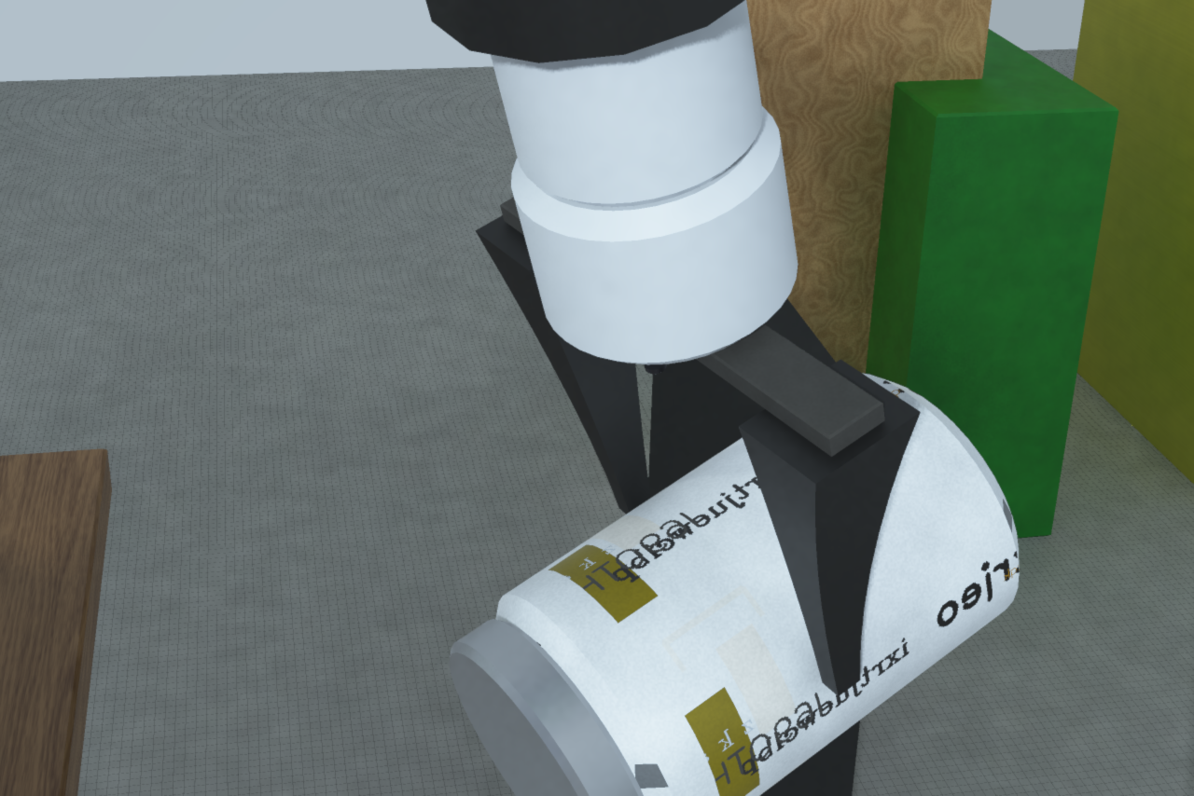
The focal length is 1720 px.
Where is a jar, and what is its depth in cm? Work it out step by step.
Location: (721, 630)
Edges: (504, 779), (984, 462)
Size in pixels = sqrt((984 - 504)**2 + (779 - 462)**2) = 575 px
Physical size ~ 15.8 cm
Distance from the camera = focal length * physical size / size in pixels = 1720 * 15.8 / 575 = 47.3 cm
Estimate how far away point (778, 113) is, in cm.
252.2
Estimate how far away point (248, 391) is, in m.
3.156
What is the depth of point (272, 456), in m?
2.934
